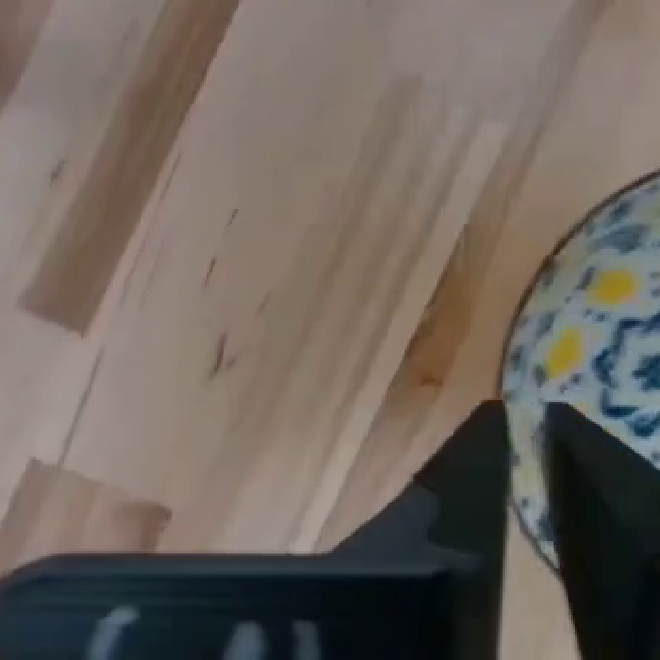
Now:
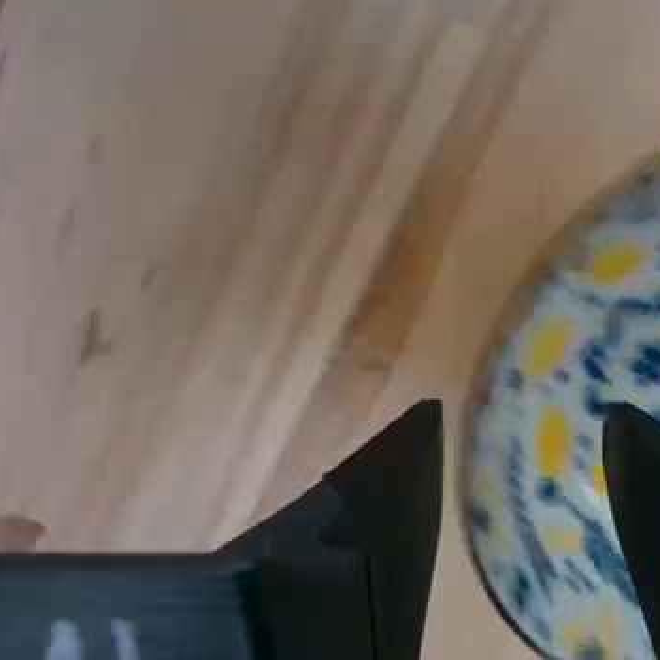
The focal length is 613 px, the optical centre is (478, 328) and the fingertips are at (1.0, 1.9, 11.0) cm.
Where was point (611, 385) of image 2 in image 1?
[621, 392]
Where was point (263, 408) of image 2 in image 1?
[343, 415]
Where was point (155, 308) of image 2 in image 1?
[266, 331]
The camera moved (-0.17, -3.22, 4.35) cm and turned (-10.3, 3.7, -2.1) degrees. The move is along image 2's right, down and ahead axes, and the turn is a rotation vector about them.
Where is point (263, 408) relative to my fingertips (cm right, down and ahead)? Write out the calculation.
In image 1: (343, 415)
Lens distortion: small
Corrected for the turn = (343, 415) rotated by (10.3, -3.7, 2.1) degrees = (301, 299)
Disparity in y = 299 - 408 = -109 px
Pixels from centre = 299 - 328 = -29 px
Depth = (focal length * move down - pixels from centre * move ahead) / disparity = (613 * (-3.22) - (-29) * 4.35) / (-109) = (-1973.86 - (-126.15)) / (-109) = -1847.71 / (-109) = 17.0 cm
Right of the camera = (x - centre x) * depth / focal length = (263 - 478) * 17.0 / 613 = -6.0 cm
Down from the camera = (y - centre y) * depth / focal length = (408 - 328) * 17.0 / 613 = 2.2 cm
From the fingertips = (right, down, depth) - fingertips = (-6.0, 2.2, 17.0) - (1.0, 1.9, 11.0) = (-7.0, 0.3, 6.0) cm
Would the fingertips close on that exact spot? no
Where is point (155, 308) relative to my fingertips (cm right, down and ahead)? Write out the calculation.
In image 1: (266, 331)
Lens distortion: small
Corrected for the turn = (266, 331) rotated by (10.3, -3.7, 2.1) degrees = (219, 209)
Disparity in y = 209 - 308 = -99 px
Pixels from centre = 209 - 328 = -119 px
Depth = (focal length * move down - pixels from centre * move ahead) / disparity = (613 * (-3.22) - (-119) * 4.35) / (-99) = (-1973.86 - (-517.65)) / (-99) = -1456.21 / (-99) = 14.7 cm
Right of the camera = (x - centre x) * depth / focal length = (155 - 478) * 14.7 / 613 = -7.7 cm
Down from the camera = (y - centre y) * depth / focal length = (308 - 328) * 14.7 / 613 = -0.5 cm
From the fingertips = (right, down, depth) - fingertips = (-7.7, -0.5, 14.7) - (1.0, 1.9, 11.0) = (-8.7, -2.4, 3.7) cm
Would the fingertips close on that exact spot? no
